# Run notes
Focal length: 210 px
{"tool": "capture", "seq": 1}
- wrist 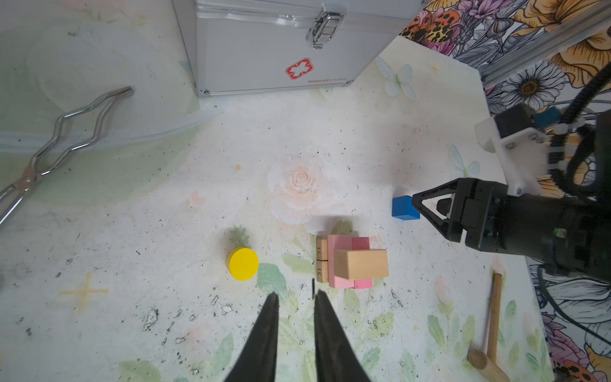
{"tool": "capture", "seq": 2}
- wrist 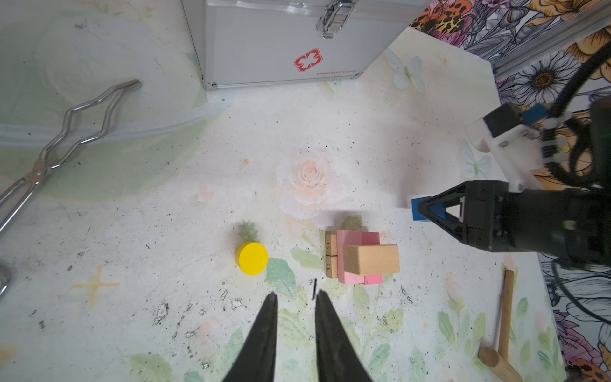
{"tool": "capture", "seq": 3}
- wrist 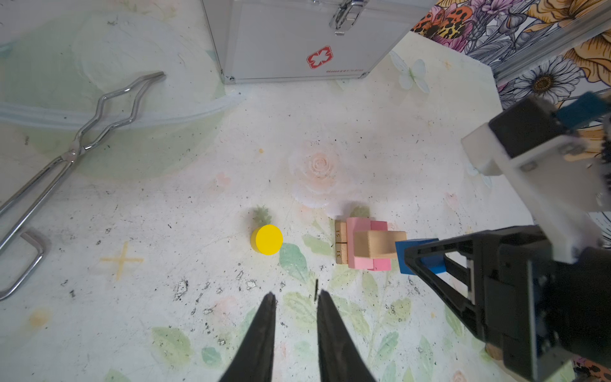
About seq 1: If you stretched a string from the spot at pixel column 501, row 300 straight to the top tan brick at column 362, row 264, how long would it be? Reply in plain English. A string stretched from the spot at pixel column 501, row 300 to the top tan brick at column 362, row 264 would measure 16.0in.
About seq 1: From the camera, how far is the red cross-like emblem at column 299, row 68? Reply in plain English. Measured from the camera, the red cross-like emblem at column 299, row 68 is 11.0in away.
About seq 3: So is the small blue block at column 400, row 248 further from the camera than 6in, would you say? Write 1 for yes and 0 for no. 1
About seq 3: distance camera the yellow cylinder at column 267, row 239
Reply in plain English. The distance between the lens and the yellow cylinder at column 267, row 239 is 9.0in.
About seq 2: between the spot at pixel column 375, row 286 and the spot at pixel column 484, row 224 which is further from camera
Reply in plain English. Comparing the spot at pixel column 484, row 224 and the spot at pixel column 375, row 286, the more distant object is the spot at pixel column 375, row 286.
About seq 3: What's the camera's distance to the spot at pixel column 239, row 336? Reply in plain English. In camera coordinates, the spot at pixel column 239, row 336 has a depth of 8.9in.
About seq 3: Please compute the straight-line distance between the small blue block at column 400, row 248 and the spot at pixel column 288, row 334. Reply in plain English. The real-world distance between the small blue block at column 400, row 248 and the spot at pixel column 288, row 334 is approximately 6.1in.
